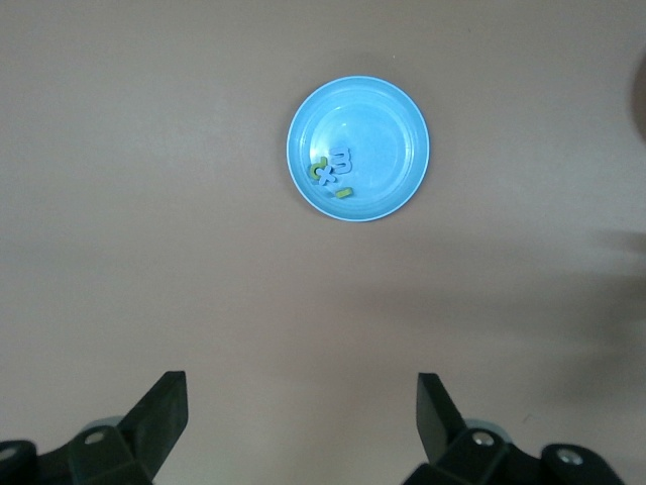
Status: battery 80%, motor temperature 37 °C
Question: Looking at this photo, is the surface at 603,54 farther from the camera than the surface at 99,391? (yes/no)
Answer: No

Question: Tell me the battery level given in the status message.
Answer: The battery level is 80%.

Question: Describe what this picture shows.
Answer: A blue plate holding a few small blue and green letter- or symbol-shaped pieces sits on a plain greyish-beige surface, with two black gripper fingers at the bottom of the view.

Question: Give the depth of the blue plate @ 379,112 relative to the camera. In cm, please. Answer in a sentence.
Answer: The camera is separated from the blue plate @ 379,112 by 56 cm.

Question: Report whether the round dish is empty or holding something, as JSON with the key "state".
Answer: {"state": "holding something"}

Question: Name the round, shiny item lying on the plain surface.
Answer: a blue plate

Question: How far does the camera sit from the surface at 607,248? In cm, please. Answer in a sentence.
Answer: The z-distance from the camera to the surface at 607,248 is 59 cm.

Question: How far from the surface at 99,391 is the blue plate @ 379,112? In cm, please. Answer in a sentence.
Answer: The direct distance between the blue plate @ 379,112 and the surface at 99,391 works out to 63 cm.

